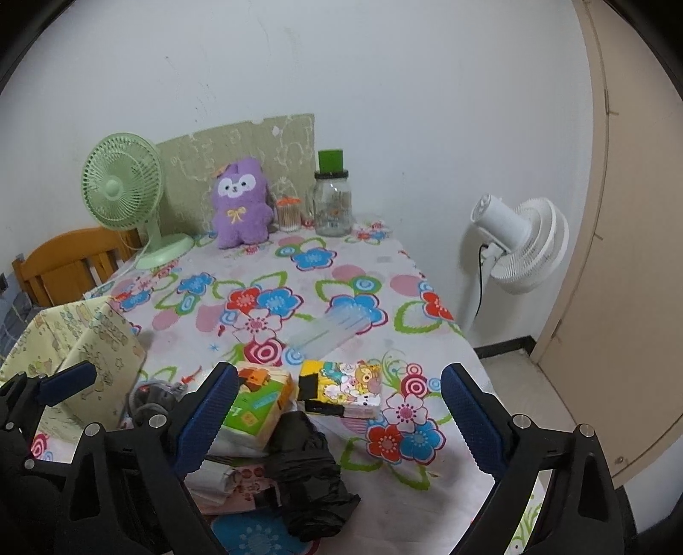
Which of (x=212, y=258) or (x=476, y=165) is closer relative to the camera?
(x=212, y=258)

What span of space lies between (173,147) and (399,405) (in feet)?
2.459

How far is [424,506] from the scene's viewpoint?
139 millimetres

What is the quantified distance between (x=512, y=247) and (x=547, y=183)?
39.5 cm

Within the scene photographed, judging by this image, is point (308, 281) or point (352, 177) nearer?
point (308, 281)

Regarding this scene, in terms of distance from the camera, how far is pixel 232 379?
102mm

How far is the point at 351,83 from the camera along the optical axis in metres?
0.490

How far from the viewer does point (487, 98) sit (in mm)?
506

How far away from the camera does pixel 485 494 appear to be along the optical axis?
5.36 inches

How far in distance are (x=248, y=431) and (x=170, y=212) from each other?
2.261ft

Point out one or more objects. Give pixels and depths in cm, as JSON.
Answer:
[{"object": "crumpled black bag", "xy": [307, 465], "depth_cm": 14.9}]

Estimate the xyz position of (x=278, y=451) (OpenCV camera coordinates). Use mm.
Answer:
(-44, 114, 160)

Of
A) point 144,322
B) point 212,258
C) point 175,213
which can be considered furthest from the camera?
point 175,213

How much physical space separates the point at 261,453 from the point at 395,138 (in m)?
0.690

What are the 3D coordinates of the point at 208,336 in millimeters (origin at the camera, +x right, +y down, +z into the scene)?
(-168, 57, 306)

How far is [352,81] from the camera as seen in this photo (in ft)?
1.596

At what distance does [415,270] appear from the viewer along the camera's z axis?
428 millimetres

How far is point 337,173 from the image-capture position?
19.28 inches
